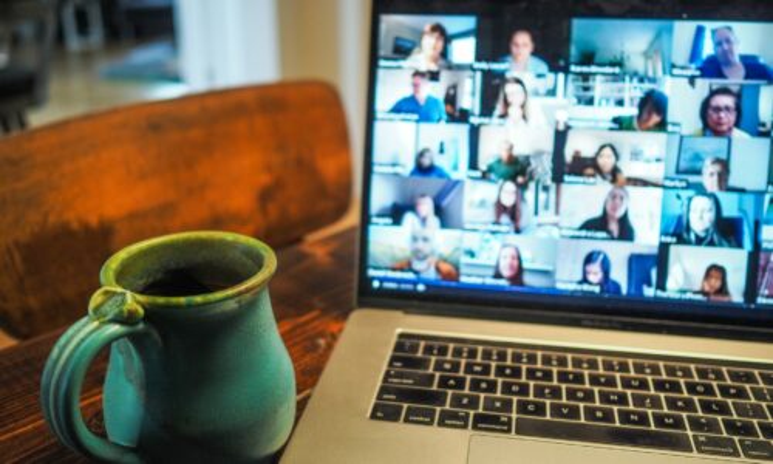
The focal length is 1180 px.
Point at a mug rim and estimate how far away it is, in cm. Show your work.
Pixel: (198, 297)
Endpoints: (99, 272), (275, 265)
Apparent size = sqrt((275 - 99)**2 + (272 - 265)**2) = 176 px
Actual size ~ 8.3 cm
Distance from the camera = focal length * actual size / apparent size = 1180 * 8.3 / 176 = 55.6 cm
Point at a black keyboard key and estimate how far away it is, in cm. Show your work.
Pixel: (605, 435)
Endpoints: (515, 426), (691, 446)
Apparent size = sqrt((691 - 515)**2 + (446 - 426)**2) = 177 px
Actual size ~ 9.1 cm
Distance from the camera = focal length * actual size / apparent size = 1180 * 9.1 / 177 = 60.7 cm
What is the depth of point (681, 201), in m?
0.686
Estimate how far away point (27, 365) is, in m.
0.695
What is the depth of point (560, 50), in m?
0.691
